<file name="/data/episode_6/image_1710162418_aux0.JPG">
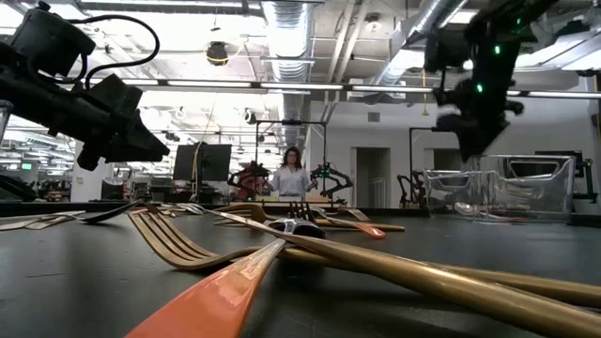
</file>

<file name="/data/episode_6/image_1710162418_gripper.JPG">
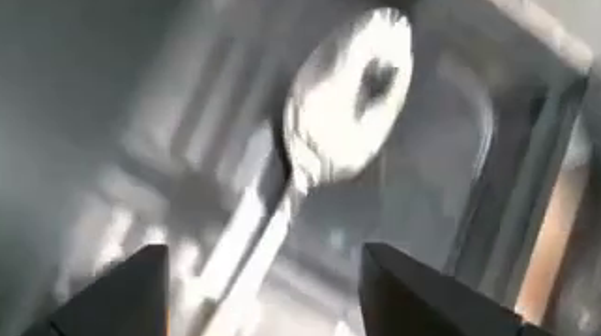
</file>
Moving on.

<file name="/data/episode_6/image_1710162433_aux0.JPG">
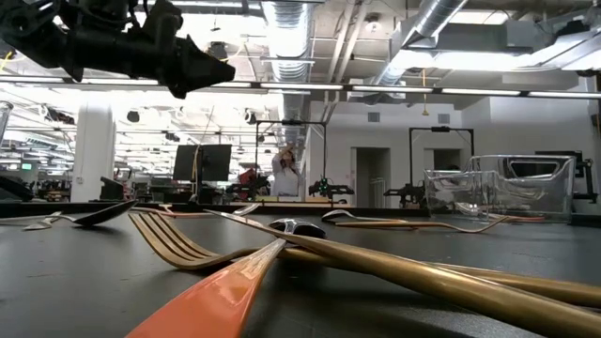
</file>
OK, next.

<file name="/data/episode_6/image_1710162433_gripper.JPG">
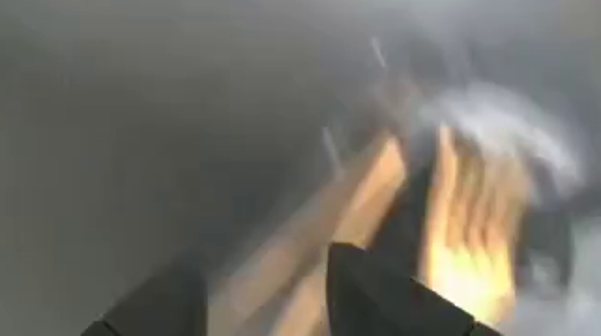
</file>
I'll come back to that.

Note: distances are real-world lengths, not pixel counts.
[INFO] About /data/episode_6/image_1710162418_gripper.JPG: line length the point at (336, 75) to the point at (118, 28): 8.9 cm
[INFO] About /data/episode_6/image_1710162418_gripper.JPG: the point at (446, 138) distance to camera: 28.3 cm
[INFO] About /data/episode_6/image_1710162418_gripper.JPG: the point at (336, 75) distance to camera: 24.9 cm
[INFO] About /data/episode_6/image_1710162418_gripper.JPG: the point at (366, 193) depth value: 25.8 cm
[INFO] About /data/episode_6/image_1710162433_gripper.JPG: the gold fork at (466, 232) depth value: 23.0 cm
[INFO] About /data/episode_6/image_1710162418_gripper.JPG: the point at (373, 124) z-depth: 25.5 cm
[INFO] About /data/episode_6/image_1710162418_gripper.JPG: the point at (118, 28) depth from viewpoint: 23.4 cm
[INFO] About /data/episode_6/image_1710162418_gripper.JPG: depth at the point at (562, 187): 30.2 cm
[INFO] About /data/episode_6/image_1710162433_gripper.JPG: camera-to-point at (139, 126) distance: 25.6 cm
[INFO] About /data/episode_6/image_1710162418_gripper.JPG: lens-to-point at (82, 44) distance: 22.6 cm
